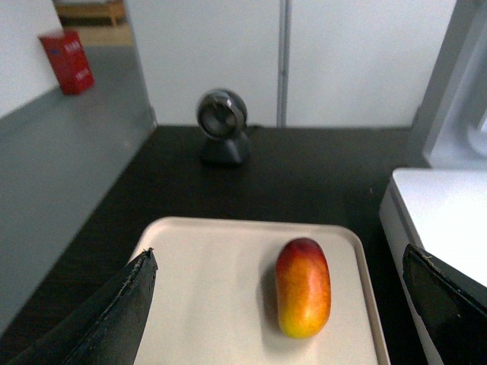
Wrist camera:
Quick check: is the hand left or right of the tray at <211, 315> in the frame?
Right.
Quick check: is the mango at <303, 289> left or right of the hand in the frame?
Right.
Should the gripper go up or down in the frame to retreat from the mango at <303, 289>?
Up.
